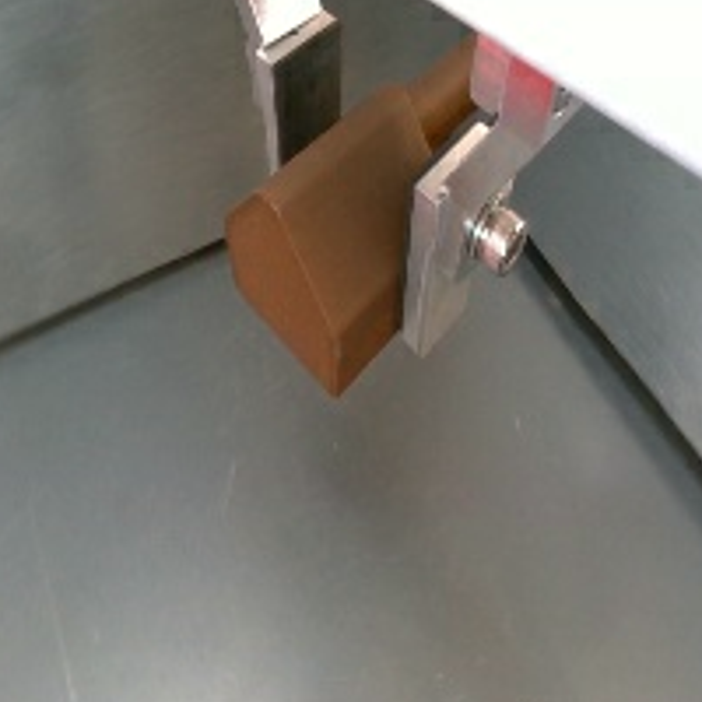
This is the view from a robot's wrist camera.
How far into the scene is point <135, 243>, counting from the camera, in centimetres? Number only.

25.8

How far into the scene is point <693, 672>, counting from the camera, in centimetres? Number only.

20.5

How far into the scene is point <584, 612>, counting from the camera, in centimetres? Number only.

21.3

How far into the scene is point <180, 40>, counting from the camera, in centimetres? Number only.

25.3

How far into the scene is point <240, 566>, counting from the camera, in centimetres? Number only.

21.1

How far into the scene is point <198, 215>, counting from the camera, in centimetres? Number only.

26.8

